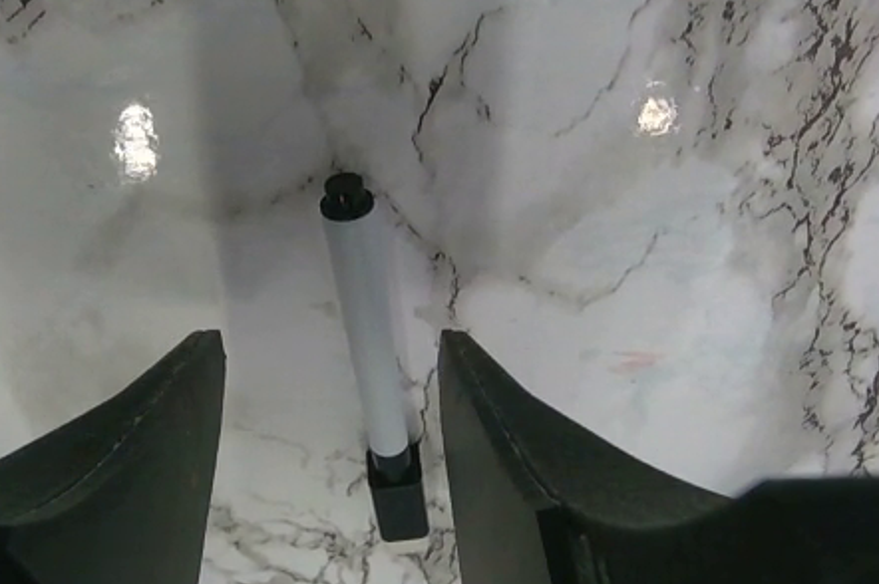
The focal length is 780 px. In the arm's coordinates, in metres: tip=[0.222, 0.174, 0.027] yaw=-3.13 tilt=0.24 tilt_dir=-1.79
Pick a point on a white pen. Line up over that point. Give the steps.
White pen: pixel (366, 318)
Where the gripper would land: (327, 294)
Offset right in the image ≈ 0.008 m
Offset up in the image ≈ -0.001 m
Image right, in the arm's axes = (cos(yaw), sin(yaw)) = (cos(-3.13), sin(-3.13)) = (-1.000, -0.012)
Image up, in the arm's axes = (-sin(yaw), cos(yaw)) = (0.012, -1.000)
Move = offset right × image right + offset up × image up = 0.008 × (-1.000, -0.012) + (-0.001) × (0.012, -1.000) = (-0.008, 0.001) m
New position = tip + move = (0.222, 0.174) + (-0.008, 0.001) = (0.214, 0.175) m
Distance to move = √((-0.008)² + 0.001²) = 0.008 m
Lined up to begin with (within 0.02 m)? 0.008 < 0.02, so yes
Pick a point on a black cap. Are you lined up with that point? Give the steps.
Black cap: pixel (398, 495)
Where the gripper would land: (327, 294)
Offset right in the image ≈ 0.015 m
Offset up in the image ≈ -0.054 m
Image right, in the arm's axes = (cos(yaw), sin(yaw)) = (cos(-3.13), sin(-3.13)) = (-1.000, -0.012)
Image up, in the arm's axes = (-sin(yaw), cos(yaw)) = (0.012, -1.000)
Move = offset right × image right + offset up × image up = 0.015 × (-1.000, -0.012) + (-0.054) × (0.012, -1.000) = (-0.016, 0.054) m
New position = tip + move = (0.222, 0.174) + (-0.016, 0.054) = (0.206, 0.228) m
Distance to move = √((-0.016)² + 0.054²) = 0.056 m
Lined up (within 0.02 m)? 0.056 ≥ 0.02, so no
